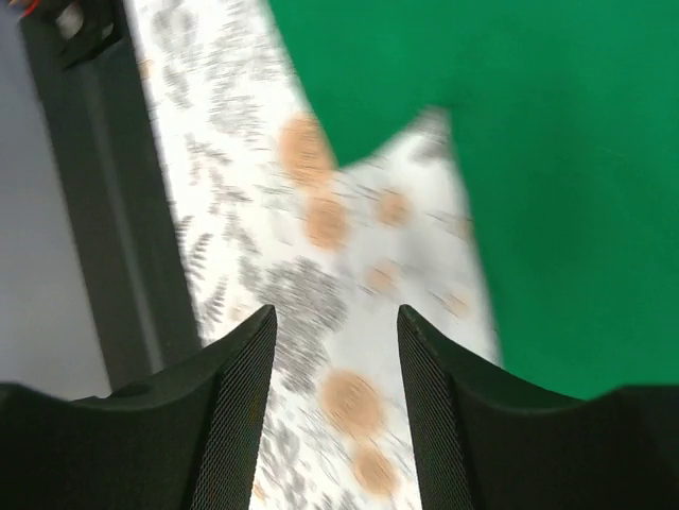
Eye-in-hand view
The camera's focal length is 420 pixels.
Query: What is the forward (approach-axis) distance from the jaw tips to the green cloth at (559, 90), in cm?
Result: 8.2
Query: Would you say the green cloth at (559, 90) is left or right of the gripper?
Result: right
